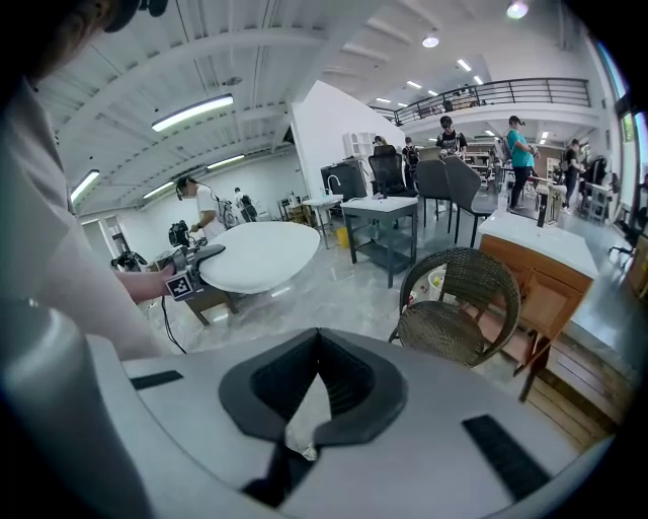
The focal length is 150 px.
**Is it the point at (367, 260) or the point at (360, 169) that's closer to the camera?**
the point at (367, 260)

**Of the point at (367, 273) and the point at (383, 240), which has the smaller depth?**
the point at (383, 240)

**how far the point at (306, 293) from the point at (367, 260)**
0.92 meters

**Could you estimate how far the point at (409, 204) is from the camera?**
1.18 meters

